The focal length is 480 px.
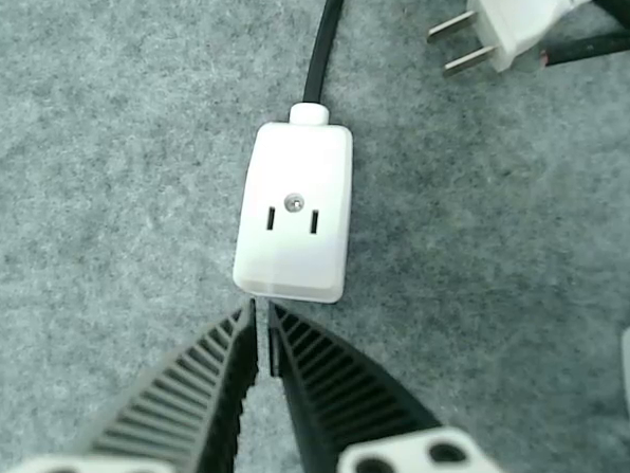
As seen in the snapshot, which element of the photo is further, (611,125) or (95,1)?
(95,1)

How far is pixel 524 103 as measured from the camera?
0.478ft

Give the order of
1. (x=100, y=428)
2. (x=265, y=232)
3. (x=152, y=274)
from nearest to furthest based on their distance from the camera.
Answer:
(x=100, y=428)
(x=265, y=232)
(x=152, y=274)

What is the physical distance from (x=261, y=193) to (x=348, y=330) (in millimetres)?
50

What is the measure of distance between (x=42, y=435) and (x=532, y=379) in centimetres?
15.5

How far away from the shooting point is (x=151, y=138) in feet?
0.522

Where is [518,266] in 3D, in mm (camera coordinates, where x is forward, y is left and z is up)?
(143, -60, -9)

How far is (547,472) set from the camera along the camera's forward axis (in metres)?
0.138

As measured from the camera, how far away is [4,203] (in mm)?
163

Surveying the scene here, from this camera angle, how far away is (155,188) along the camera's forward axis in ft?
0.516

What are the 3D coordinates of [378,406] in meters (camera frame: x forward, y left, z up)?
(0.087, -0.012, -0.031)

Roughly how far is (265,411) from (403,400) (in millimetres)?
73

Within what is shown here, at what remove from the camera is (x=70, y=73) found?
0.164m

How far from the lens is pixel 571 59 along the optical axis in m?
0.135

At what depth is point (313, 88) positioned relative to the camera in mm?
147

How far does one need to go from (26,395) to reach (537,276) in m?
0.167

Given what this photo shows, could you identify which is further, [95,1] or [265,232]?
[95,1]

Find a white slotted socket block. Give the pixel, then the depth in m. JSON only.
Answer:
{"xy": [292, 226], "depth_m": 0.129}
